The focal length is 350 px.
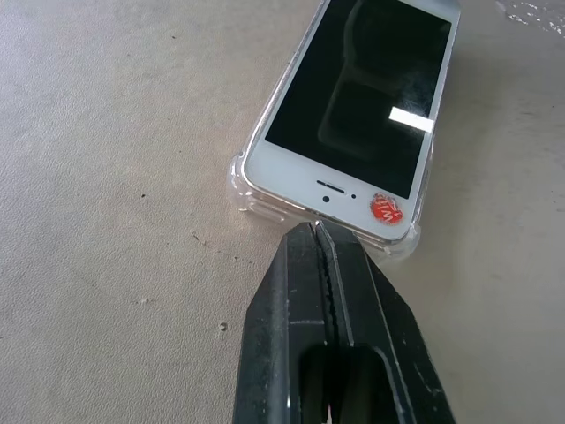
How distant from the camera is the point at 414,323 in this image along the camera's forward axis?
0.062 m

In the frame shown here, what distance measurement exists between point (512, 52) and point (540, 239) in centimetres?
10.0

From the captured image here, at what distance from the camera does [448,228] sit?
0.118m

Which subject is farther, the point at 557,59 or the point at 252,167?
the point at 557,59

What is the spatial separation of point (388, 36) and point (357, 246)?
3.95 inches

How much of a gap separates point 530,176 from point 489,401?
0.086 m

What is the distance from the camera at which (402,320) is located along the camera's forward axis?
2.42 inches

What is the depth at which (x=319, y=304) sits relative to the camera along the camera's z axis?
6.1cm

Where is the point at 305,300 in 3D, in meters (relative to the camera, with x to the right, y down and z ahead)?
(0.004, 0.016, 0.062)

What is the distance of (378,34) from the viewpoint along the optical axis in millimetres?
138

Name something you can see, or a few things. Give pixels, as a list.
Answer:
- clear case [251, 200]

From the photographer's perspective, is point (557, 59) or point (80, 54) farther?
point (557, 59)

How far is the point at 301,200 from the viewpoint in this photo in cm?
10.8

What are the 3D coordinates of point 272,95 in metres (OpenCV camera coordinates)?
(-0.004, -0.044, 0.131)

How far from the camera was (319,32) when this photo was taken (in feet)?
0.439

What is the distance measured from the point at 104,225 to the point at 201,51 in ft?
0.256

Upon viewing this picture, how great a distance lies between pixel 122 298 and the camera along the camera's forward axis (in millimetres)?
94

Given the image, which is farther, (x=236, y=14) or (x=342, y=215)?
(x=236, y=14)
